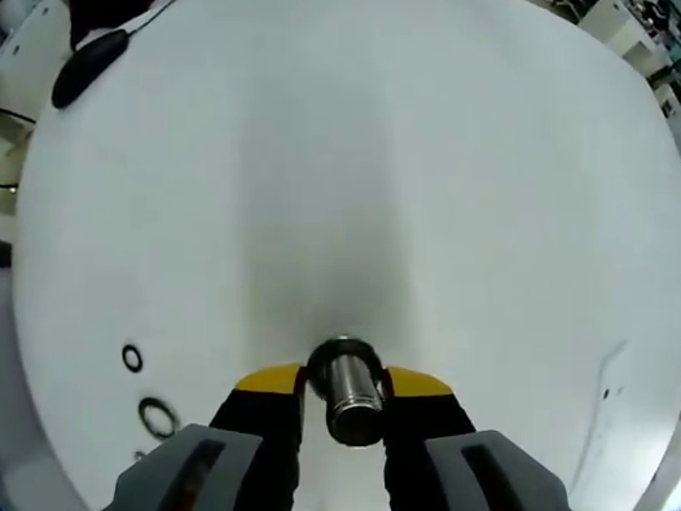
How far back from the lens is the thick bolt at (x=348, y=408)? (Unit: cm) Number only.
7.2
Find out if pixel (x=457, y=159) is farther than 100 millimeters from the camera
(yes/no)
yes
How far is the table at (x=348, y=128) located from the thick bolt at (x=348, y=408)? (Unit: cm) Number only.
14.1
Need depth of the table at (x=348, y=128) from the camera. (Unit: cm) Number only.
14.8
